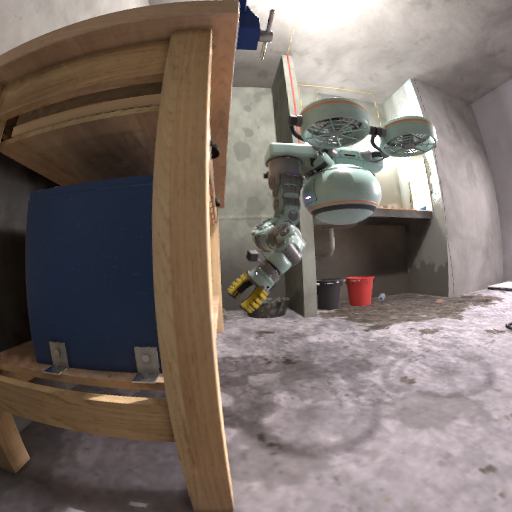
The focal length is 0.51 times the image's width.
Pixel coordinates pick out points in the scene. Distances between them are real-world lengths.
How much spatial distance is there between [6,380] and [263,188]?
254.0 centimetres

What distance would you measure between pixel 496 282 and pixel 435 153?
5.759 feet

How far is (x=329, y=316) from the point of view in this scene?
1952 millimetres

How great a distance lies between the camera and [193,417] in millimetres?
297

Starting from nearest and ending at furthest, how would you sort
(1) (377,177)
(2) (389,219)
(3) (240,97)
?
(2) (389,219), (3) (240,97), (1) (377,177)

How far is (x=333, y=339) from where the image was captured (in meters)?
1.338

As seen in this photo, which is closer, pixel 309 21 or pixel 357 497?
pixel 357 497

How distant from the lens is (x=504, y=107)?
5.959 feet

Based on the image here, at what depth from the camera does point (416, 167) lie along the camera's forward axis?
2.435 m

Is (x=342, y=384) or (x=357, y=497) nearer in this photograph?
(x=357, y=497)

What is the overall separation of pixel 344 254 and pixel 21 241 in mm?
2677

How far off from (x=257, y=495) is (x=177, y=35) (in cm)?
82.0

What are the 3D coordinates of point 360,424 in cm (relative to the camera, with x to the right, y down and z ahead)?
(26.8, 43.2, 53.8)

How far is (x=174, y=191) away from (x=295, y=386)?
77.3 centimetres

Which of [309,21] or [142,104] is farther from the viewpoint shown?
[309,21]

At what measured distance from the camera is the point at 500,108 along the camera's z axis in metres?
1.884

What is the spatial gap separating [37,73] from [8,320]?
597 mm

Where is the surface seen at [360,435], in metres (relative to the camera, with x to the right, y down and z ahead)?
(0.251, 0.431, 0.492)

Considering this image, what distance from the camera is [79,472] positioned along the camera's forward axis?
0.324 metres

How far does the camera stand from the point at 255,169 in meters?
2.592

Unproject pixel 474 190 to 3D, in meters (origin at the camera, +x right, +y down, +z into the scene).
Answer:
(2.540, -0.761, 2.233)

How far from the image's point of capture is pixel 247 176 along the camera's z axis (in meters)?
2.578

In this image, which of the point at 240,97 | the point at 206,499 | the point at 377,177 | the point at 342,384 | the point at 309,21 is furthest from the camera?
the point at 377,177
